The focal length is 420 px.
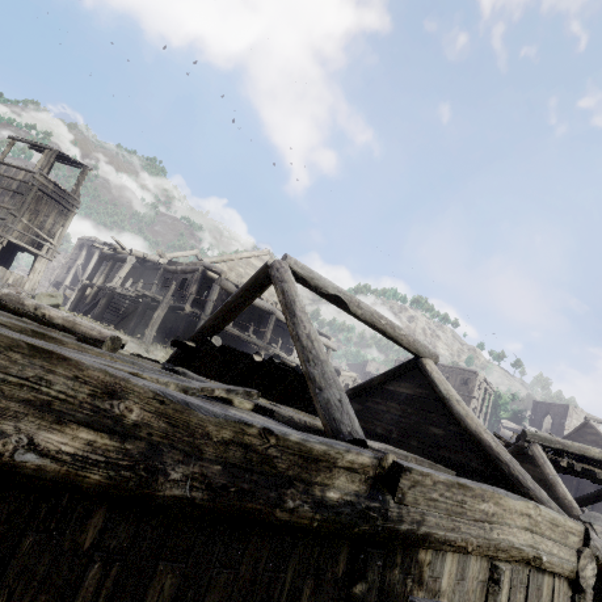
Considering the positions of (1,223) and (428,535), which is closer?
(428,535)

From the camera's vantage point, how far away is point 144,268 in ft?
97.6

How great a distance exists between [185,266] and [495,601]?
24.3 meters

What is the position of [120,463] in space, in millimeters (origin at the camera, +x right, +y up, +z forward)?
(-1268, -1164, 3042)

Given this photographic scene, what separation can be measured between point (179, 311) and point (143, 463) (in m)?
21.7

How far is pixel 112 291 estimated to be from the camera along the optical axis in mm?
26080

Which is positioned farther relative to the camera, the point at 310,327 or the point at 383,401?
the point at 383,401

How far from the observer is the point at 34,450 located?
2782 mm

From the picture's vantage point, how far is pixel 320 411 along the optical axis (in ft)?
17.5

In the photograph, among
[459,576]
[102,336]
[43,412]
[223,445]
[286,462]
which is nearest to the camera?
[43,412]

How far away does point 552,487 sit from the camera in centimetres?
1250

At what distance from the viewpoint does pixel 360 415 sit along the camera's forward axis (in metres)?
11.8

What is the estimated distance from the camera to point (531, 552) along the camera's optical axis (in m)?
5.57

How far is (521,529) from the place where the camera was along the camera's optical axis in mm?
5600

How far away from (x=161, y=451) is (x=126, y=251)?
27.4 m

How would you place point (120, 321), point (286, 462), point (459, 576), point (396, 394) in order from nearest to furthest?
point (286, 462) < point (459, 576) < point (396, 394) < point (120, 321)

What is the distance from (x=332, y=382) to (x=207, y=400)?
1632mm

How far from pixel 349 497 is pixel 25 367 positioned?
9.91 feet

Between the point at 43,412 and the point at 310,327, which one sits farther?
the point at 310,327

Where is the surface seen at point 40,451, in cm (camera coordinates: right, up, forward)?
(-166, -98, 280)

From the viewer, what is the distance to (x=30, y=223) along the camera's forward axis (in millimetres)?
25003

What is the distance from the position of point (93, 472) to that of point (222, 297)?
941 inches

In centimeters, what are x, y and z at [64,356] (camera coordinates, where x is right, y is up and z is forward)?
(-162, -39, 302)
